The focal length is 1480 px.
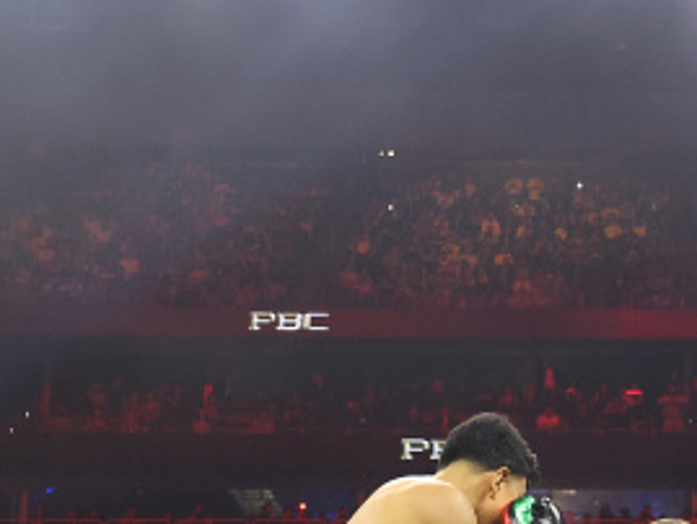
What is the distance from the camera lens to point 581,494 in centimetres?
1866

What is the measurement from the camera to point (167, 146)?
20.2 meters

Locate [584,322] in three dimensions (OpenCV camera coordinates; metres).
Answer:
(2.77, 0.70, 17.26)

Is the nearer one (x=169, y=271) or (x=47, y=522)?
(x=47, y=522)

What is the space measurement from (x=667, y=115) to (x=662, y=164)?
3.72 feet

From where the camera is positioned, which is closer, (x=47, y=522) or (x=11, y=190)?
(x=47, y=522)

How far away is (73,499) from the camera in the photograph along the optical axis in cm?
1908

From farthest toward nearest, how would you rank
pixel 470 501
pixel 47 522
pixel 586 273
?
pixel 586 273 > pixel 47 522 > pixel 470 501

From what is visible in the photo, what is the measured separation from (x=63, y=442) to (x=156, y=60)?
5.55m

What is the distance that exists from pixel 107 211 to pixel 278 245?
91.4 inches

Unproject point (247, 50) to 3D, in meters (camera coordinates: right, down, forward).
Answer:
(-1.24, -2.69, 19.87)

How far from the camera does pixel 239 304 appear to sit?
1784 cm

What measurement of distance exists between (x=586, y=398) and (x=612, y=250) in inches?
79.1

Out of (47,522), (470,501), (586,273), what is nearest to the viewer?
(470,501)

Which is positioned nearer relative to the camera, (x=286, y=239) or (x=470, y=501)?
(x=470, y=501)

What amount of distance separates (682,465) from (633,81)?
20.8 ft

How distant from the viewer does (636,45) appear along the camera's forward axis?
1987cm

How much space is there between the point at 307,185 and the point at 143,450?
5.23 m

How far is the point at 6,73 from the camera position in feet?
64.6

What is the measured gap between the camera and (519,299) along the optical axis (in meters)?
17.8

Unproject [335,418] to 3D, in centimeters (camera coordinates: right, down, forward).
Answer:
(-13, 179, 1698)

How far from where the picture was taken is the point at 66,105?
19.5 meters

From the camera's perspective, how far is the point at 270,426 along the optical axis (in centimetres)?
1682
